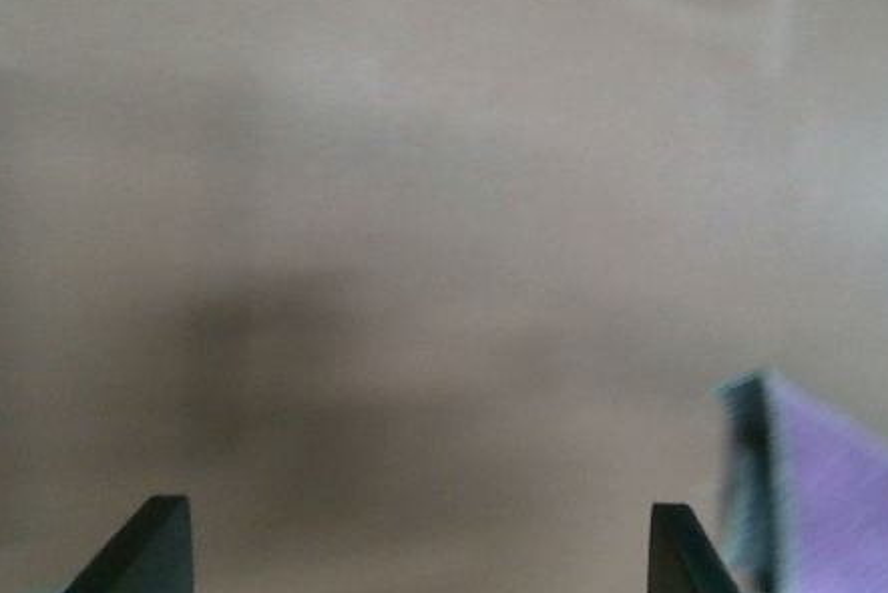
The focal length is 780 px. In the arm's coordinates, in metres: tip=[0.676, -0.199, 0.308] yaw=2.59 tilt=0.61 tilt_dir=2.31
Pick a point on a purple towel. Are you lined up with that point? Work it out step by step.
Purple towel: pixel (846, 529)
Going straight down, the gripper lands at: (127, 256)
Offset right in the image: about 0.146 m
Offset up in the image: about -0.046 m
Image right, in the arm's axes = (cos(yaw), sin(yaw)) = (cos(2.59), sin(2.59)) = (-0.852, 0.524)
Image up, in the arm's axes = (-sin(yaw), cos(yaw)) = (-0.524, -0.852)
Move = offset right * image right + offset up * image up = 0.146 * (-0.852, 0.524) + (-0.046) * (-0.524, -0.852) = (-0.100, 0.116) m
New position = tip + move = (0.676, -0.199) + (-0.100, 0.116) = (0.576, -0.083) m
Distance to move = sqrt((-0.100)^2 + 0.116^2) = 0.153 m
Lined up (within 0.02 m)? 0.153 >= 0.02, so no
